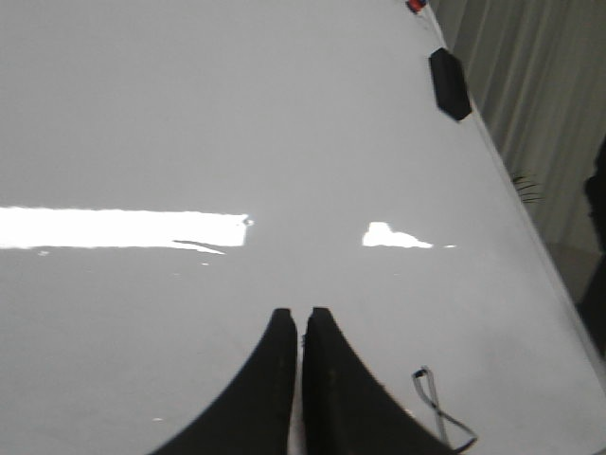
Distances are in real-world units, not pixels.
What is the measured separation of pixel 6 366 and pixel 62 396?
0.03 m

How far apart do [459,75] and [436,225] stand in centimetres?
32.9

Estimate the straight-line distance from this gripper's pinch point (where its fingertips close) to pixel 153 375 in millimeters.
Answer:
200

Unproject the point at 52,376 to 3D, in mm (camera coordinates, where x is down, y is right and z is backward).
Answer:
(89, -134, -251)

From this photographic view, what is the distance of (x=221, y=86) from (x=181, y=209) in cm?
13.7

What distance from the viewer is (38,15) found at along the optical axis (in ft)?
1.10

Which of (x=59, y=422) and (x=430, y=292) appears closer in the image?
(x=59, y=422)

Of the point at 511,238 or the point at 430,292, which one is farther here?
the point at 511,238

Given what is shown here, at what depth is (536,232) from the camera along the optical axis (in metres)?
0.69

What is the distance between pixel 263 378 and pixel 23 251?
0.792ft

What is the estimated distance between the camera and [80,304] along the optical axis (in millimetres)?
274

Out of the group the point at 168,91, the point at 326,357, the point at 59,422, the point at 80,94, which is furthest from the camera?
the point at 168,91

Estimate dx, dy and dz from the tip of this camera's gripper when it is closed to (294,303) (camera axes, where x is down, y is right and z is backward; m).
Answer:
(0.042, -0.007, -0.250)

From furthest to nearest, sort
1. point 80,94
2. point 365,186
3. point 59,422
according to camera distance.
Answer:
point 365,186, point 80,94, point 59,422

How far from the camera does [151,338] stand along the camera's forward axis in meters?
0.29

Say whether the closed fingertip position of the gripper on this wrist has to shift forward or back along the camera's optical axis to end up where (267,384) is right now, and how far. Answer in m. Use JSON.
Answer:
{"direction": "back", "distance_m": 0.038}

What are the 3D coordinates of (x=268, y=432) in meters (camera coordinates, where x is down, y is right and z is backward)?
(0.031, -0.005, -0.065)

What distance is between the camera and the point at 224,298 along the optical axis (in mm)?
332

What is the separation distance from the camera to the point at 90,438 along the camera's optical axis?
9.80 inches

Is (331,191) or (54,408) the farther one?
(331,191)

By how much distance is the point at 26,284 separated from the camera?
262 millimetres

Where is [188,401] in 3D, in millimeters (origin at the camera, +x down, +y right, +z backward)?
(118, -70, -287)

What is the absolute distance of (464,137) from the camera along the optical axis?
68.8 centimetres

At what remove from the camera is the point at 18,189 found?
28.0 centimetres

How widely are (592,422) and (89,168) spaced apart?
1.972ft

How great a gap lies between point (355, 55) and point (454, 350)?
37.5 cm

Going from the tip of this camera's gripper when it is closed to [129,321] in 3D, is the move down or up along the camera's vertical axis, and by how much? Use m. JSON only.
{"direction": "down", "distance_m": 0.036}
